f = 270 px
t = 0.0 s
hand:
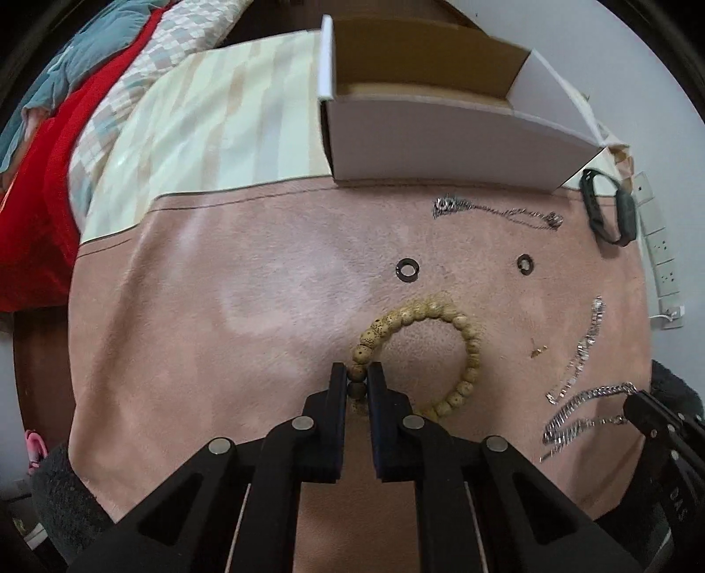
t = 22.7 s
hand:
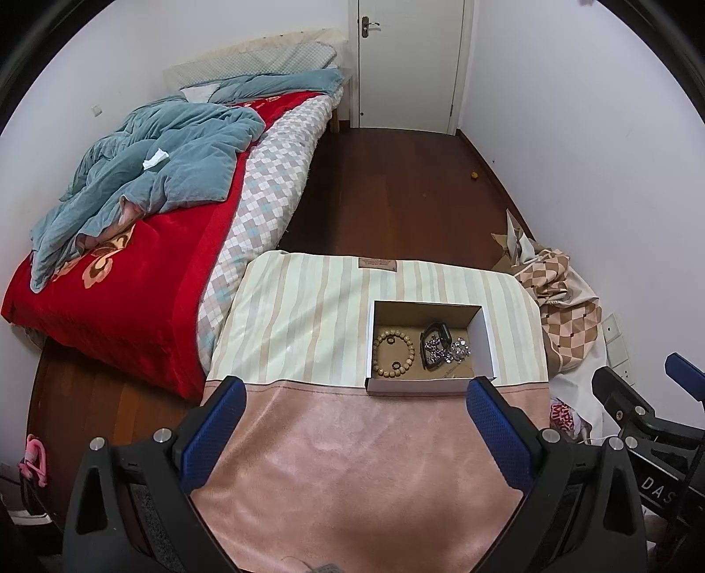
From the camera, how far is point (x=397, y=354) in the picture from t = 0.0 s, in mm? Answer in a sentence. The scene depth at point (x=397, y=354) in the picture from t = 0.0 s is 149 millimetres.
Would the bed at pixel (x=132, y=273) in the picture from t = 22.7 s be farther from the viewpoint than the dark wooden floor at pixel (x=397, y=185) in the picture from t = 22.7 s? no
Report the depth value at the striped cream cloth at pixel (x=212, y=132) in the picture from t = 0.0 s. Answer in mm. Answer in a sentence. The depth of the striped cream cloth at pixel (x=212, y=132) in the picture from t = 0.0 s is 170 millimetres.
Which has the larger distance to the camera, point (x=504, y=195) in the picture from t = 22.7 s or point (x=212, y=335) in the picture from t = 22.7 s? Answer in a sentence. When point (x=504, y=195) in the picture from t = 22.7 s and point (x=212, y=335) in the picture from t = 22.7 s are compared by camera distance, the farther is point (x=504, y=195) in the picture from t = 22.7 s.
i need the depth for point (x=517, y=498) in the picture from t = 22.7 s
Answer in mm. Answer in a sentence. The scene depth at point (x=517, y=498) in the picture from t = 22.7 s is 280 millimetres.
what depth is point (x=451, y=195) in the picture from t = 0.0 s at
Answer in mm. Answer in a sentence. In camera coordinates, point (x=451, y=195) in the picture from t = 0.0 s has a depth of 166 millimetres.
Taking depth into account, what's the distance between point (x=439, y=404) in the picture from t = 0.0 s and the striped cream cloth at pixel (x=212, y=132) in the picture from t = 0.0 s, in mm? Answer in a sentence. A straight line from point (x=439, y=404) in the picture from t = 0.0 s to the striped cream cloth at pixel (x=212, y=132) in the picture from t = 0.0 s would be 260 millimetres long.
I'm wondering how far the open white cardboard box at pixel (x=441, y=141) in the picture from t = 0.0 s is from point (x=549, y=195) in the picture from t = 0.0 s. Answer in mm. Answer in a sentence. The segment joining point (x=549, y=195) in the picture from t = 0.0 s and the open white cardboard box at pixel (x=441, y=141) in the picture from t = 0.0 s has a length of 121 millimetres.
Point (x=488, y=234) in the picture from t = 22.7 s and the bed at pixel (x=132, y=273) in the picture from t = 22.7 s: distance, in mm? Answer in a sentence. The bed at pixel (x=132, y=273) in the picture from t = 22.7 s lies at a distance from point (x=488, y=234) in the picture from t = 22.7 s of about 1499 millimetres.
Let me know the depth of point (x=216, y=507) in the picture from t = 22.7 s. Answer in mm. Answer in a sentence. Point (x=216, y=507) in the picture from t = 22.7 s lies at roughly 278 millimetres from the camera.
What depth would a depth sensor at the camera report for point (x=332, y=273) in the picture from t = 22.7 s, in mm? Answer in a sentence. The depth of point (x=332, y=273) in the picture from t = 22.7 s is 524 millimetres.
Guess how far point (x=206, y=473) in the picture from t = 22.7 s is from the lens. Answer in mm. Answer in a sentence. Relative to the camera, point (x=206, y=473) in the picture from t = 22.7 s sits at a depth of 68 millimetres.
